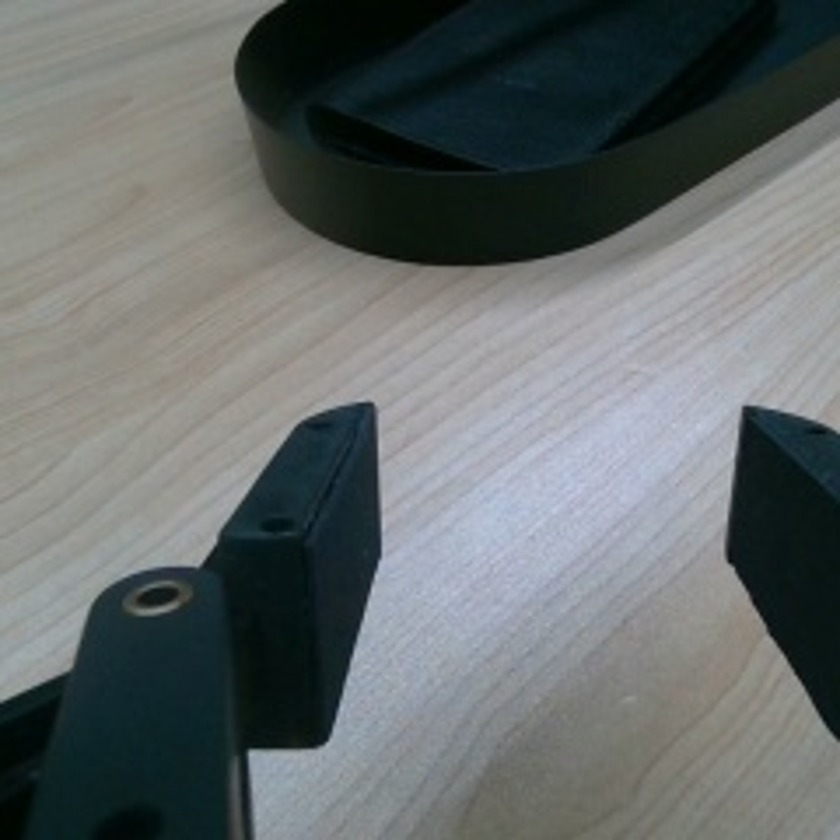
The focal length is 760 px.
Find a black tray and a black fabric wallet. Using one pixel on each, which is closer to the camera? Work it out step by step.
Black tray: at (407, 215), depth ≈ 21.2 cm
Black fabric wallet: at (526, 82), depth ≈ 25.1 cm
Comparison: 21.2 < 25.1
Closer to the camera: black tray
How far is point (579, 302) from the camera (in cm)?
21.3
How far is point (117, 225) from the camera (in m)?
0.240
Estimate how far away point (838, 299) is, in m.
0.211
